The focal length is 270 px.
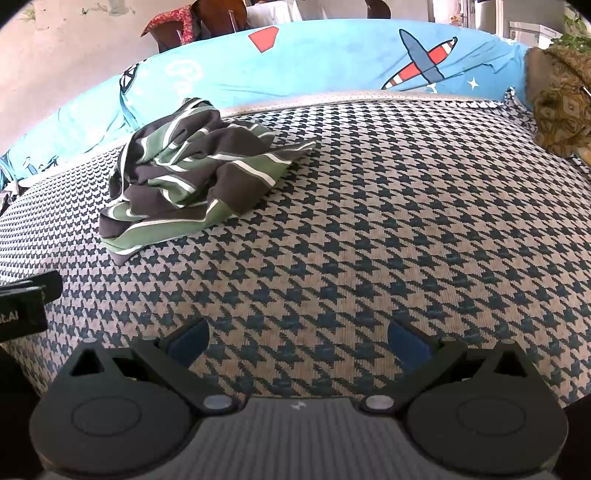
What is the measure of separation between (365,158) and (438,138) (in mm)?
118

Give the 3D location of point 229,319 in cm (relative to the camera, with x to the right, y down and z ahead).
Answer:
(-4.9, 4.5, 19.0)

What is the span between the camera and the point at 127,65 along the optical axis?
4.058ft

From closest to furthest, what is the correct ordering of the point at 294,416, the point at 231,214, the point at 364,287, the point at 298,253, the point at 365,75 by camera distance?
the point at 294,416 < the point at 364,287 < the point at 298,253 < the point at 231,214 < the point at 365,75

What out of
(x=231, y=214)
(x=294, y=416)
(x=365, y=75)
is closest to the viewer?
(x=294, y=416)

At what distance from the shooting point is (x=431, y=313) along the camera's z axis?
0.165 meters

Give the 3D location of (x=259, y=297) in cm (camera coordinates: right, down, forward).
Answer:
(-2.8, 3.0, 19.9)

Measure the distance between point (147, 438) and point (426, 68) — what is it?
23.96 inches

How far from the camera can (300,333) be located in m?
0.175

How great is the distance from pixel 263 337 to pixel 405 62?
534 millimetres

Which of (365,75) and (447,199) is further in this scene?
(365,75)

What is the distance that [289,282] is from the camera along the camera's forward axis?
0.669 ft

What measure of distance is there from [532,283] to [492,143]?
0.245 meters

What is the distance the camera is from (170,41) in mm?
1251

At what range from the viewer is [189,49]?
42.1 centimetres

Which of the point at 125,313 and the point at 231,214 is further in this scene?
the point at 231,214

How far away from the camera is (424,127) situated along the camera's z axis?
1.103 feet

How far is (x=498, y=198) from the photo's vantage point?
0.223 meters

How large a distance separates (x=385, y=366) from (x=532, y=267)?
6.01 inches

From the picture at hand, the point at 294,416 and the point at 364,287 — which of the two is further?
the point at 364,287

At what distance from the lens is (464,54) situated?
363 millimetres

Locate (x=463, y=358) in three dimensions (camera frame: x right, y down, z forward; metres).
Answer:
(0.050, 0.031, 0.069)

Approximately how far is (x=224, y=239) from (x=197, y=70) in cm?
43.3
